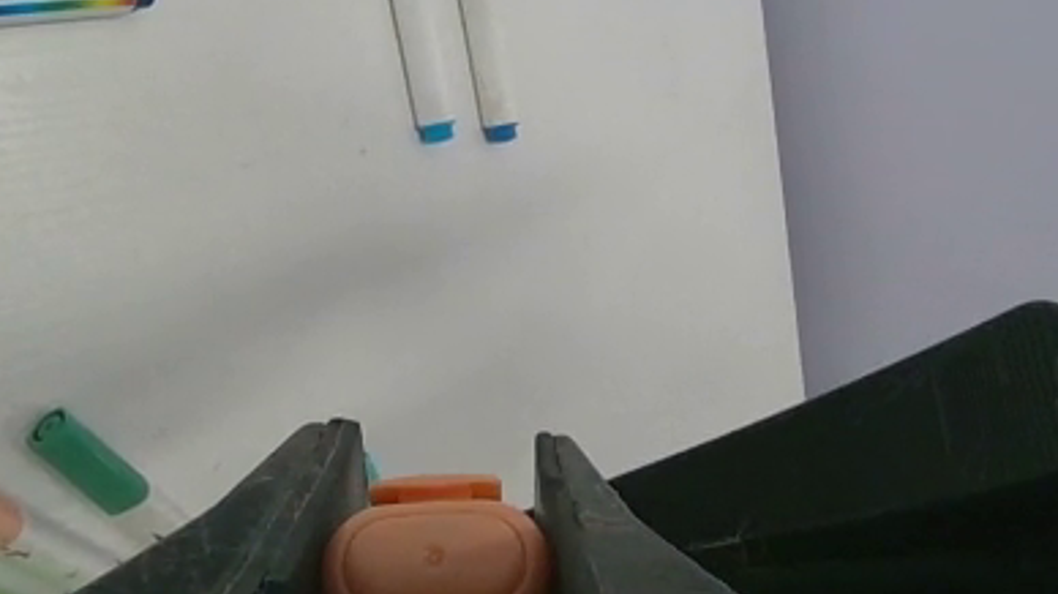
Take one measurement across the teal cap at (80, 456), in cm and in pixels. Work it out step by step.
Real span ≈ 3.2 cm
Opposite edges: (37, 420), (134, 503)
Span in pixels = sqrt((134 - 37)^2 + (503 - 420)^2) = 128 px
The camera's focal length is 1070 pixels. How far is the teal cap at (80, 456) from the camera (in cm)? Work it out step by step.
Distance from the camera = focal length * real span / span in pixels = 1070 * 3.2 / 128 = 26.8 cm
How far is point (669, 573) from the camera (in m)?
0.09
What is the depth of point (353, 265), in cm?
34.8
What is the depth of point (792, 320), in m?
0.70
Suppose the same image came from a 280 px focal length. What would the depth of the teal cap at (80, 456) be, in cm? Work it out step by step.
Distance from the camera = focal length * real span / span in pixels = 280 * 3.2 / 128 = 7.0 cm
